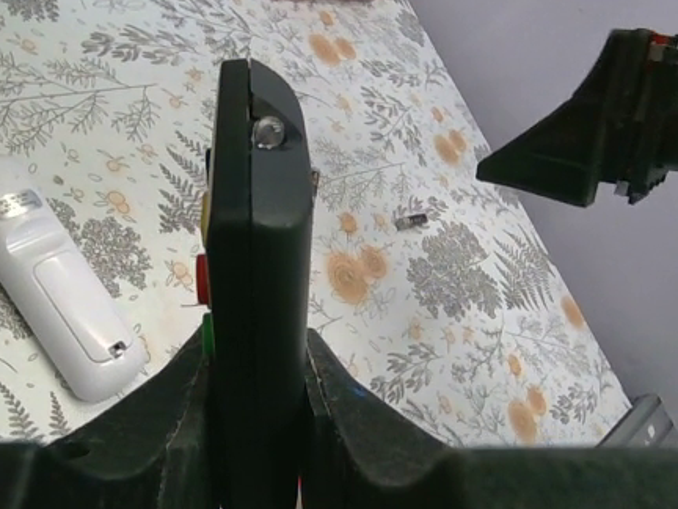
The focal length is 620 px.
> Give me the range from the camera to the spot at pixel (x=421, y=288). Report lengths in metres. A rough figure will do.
roughly 0.56 m
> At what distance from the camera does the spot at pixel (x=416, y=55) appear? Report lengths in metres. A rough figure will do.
roughly 0.77 m
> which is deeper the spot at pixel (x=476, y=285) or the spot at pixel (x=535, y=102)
the spot at pixel (x=535, y=102)
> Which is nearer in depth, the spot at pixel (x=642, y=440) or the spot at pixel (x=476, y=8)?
the spot at pixel (x=642, y=440)
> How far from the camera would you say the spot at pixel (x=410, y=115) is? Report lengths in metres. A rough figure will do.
roughly 0.69 m
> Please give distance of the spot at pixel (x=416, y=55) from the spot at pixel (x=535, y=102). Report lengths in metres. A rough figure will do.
roughly 0.16 m
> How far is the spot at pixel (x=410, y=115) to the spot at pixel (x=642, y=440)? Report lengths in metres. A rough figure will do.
roughly 0.44 m
